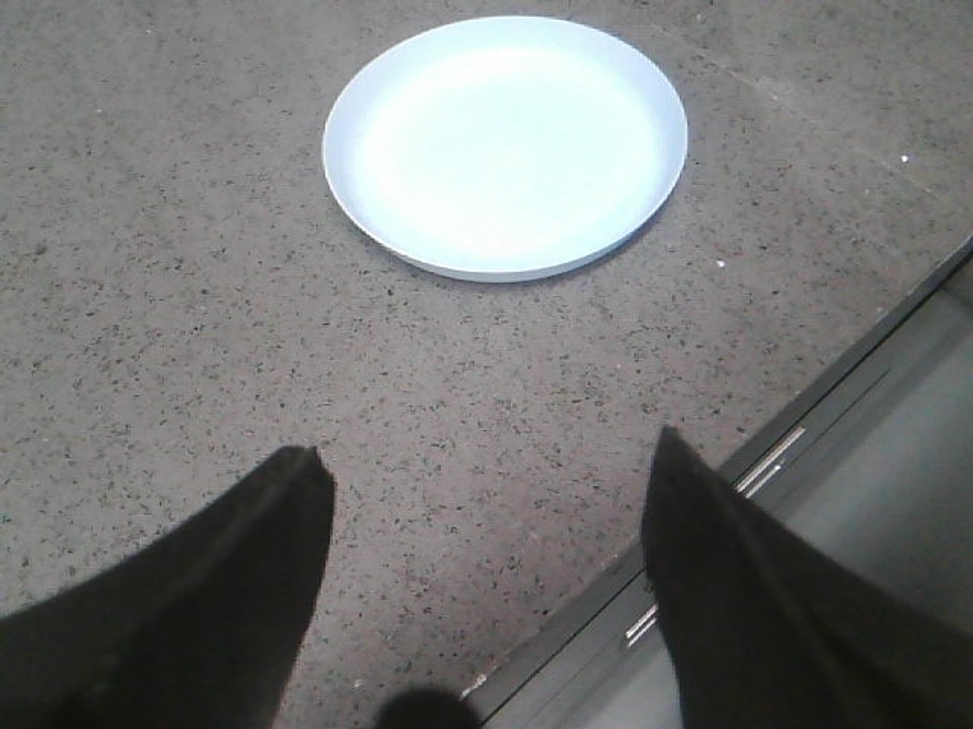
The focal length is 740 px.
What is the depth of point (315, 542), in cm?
11.1
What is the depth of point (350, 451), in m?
0.31
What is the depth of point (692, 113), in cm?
40.5
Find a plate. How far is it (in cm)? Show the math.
Location: (502, 148)
Edge pixels: (323, 149), (686, 149)
Span in pixels = 686 - 323 = 363 px
Real span: about 18.1 cm
Depth = focal length * real span / span in pixels = 740 * 18.1 / 363 = 36.9 cm
